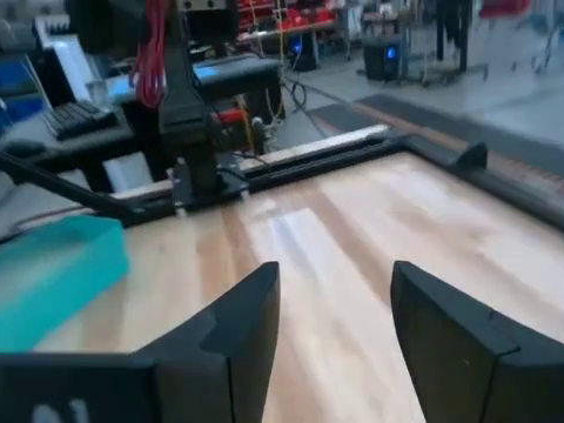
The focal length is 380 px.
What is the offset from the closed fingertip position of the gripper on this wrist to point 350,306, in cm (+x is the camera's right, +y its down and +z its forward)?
(5.6, 7.9, 28.0)

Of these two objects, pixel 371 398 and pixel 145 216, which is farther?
pixel 145 216

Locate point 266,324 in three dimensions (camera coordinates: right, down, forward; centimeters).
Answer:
(-0.3, 2.6, 8.6)

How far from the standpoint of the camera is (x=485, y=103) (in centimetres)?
344.8

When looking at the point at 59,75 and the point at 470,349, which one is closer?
the point at 470,349

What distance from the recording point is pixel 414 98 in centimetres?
406.1

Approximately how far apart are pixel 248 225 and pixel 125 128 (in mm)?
574

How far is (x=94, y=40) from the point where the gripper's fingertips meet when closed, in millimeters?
278

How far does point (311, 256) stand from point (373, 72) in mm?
5062

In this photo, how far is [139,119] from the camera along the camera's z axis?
968 millimetres

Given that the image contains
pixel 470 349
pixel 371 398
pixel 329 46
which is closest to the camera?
pixel 470 349

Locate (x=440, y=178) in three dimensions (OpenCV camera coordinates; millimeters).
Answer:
(256, -54, 598)

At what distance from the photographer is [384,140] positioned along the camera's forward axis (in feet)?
2.461

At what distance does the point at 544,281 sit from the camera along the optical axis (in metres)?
0.358

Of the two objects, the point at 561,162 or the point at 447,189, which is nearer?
the point at 447,189

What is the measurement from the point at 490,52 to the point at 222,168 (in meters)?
4.634

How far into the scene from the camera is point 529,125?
2825 mm

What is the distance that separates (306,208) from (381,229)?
0.455 feet

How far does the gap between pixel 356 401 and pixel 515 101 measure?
3.899m

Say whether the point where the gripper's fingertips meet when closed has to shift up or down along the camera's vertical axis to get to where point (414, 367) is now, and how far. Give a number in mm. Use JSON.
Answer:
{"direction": "down", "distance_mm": 18}

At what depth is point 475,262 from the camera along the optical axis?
405mm

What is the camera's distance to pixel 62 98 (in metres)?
1.528

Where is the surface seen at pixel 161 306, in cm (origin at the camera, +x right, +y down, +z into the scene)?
(-14.5, 11.4, 46.0)

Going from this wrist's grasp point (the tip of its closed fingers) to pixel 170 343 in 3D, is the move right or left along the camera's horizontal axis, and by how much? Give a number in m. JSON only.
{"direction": "left", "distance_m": 0.034}

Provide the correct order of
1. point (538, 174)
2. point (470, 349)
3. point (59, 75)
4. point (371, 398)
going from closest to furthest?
point (470, 349) < point (371, 398) < point (59, 75) < point (538, 174)

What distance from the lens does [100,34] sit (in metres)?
0.283

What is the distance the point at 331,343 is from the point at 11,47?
35.5 centimetres
